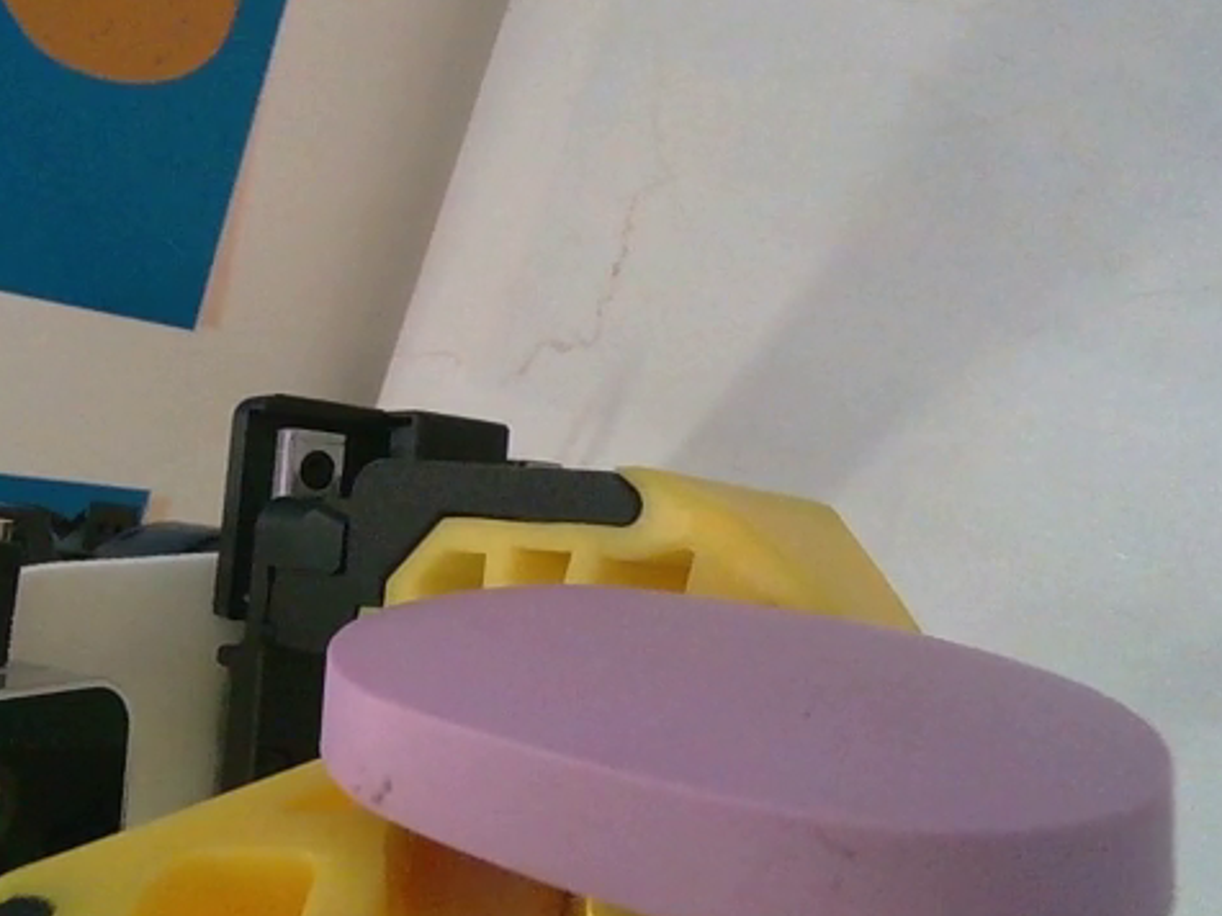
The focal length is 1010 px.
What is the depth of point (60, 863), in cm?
6.8
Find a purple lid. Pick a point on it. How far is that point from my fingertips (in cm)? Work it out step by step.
Where the fingertips would meet: at (490, 791), depth: about 9.4 cm
Purple lid: at (821, 791), depth: about 5.4 cm
Ahead = object depth - fingertip depth = 5.4 - 9.4 = -4.0 cm
Right of the fingertips: about 1.7 cm
Down from the fingertips: about -1.4 cm
Distance = sqrt(ahead^2 + right^2 + down^2) = sqrt((-4.0)^2 + 1.7^2 + (-1.4)^2) = 4.6 cm
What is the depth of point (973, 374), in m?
0.383
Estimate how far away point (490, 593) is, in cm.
9.3
